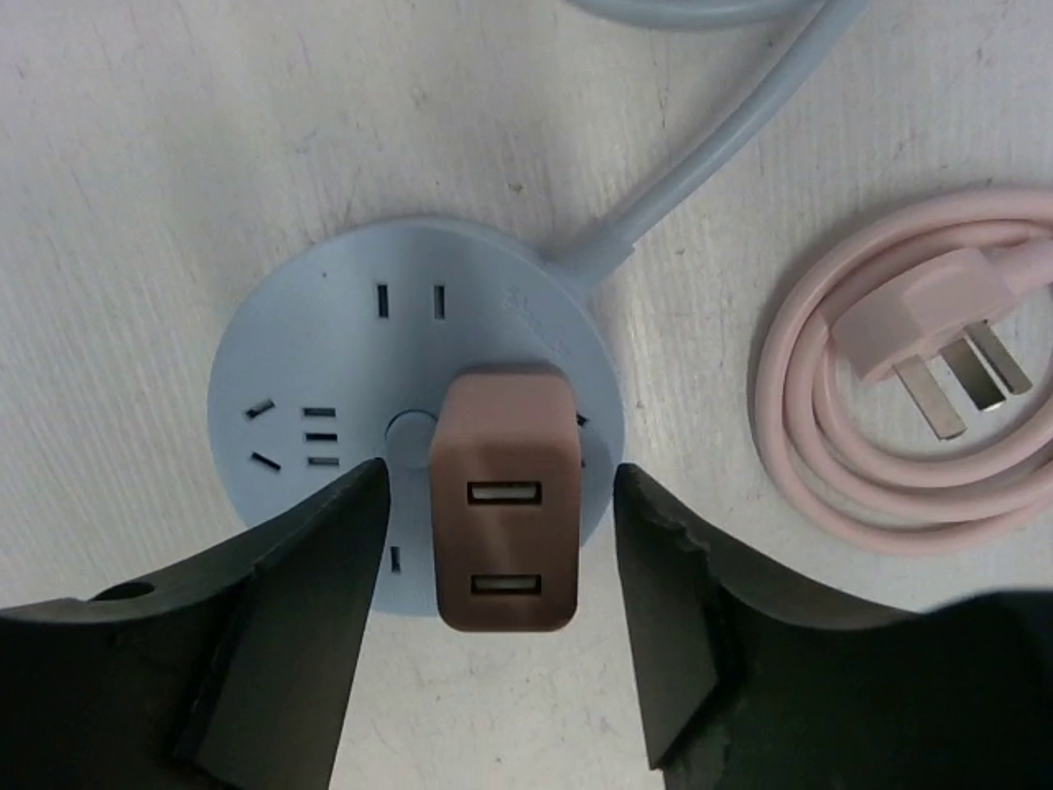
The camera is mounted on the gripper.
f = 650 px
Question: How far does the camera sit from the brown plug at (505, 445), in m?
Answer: Roughly 0.105 m from the viewpoint.

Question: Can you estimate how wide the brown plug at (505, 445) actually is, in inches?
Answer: About 1.0 in, judging by the image.

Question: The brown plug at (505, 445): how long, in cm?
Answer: About 5.2 cm.

